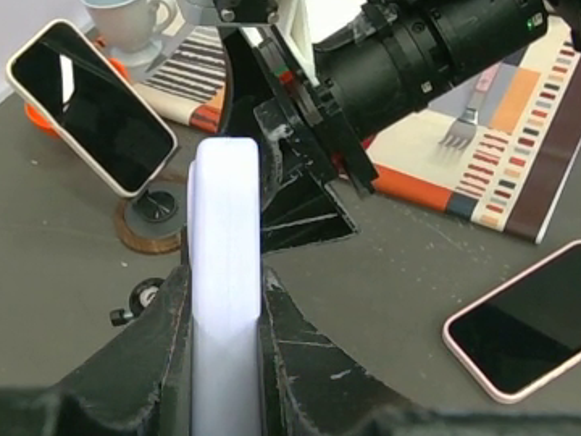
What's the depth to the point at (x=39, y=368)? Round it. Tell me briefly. 20in, roughly.
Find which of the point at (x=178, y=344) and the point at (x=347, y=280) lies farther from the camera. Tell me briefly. Farther: the point at (x=347, y=280)
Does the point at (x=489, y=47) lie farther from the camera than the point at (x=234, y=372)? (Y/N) Y
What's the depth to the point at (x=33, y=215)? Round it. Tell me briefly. 24in from the camera.
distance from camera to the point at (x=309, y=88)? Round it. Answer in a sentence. The point at (x=309, y=88) sits about 11in away.
